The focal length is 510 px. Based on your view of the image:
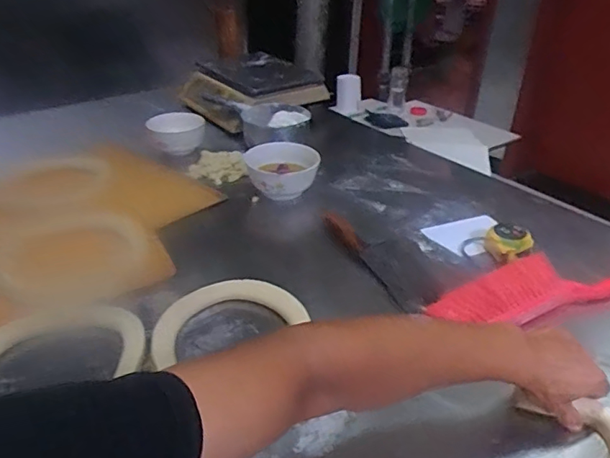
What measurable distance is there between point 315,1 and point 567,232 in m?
1.094

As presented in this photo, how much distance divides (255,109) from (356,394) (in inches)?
40.68

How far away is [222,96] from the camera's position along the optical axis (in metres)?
1.404

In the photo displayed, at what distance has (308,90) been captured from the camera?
1488mm

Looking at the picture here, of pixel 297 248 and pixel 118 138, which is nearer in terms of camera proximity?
pixel 297 248

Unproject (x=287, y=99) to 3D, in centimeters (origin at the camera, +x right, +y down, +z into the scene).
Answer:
(-5.1, -37.0, 145.2)

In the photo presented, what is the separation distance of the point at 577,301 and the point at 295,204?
0.534m

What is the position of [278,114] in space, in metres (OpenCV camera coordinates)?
(-0.072, -0.305, 1.345)

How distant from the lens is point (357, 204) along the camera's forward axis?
3.373 feet

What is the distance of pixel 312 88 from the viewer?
4.895 feet

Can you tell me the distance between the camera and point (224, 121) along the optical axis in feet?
4.611

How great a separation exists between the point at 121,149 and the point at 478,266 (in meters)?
0.870

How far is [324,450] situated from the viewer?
0.561 m

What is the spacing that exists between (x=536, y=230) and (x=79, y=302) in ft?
2.819

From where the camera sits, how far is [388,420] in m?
0.586

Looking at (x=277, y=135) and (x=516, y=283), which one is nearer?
(x=516, y=283)

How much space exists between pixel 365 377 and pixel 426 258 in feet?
1.626

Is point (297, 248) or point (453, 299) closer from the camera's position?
point (453, 299)

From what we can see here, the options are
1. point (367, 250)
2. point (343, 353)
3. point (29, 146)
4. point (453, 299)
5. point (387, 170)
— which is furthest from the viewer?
point (29, 146)

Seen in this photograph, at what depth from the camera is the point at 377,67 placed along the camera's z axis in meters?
2.509

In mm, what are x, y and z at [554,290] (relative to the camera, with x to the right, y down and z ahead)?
(368, 91, 747)

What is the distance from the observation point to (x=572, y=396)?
0.533 metres

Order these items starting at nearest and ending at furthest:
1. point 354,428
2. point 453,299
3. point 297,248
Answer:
point 354,428
point 453,299
point 297,248
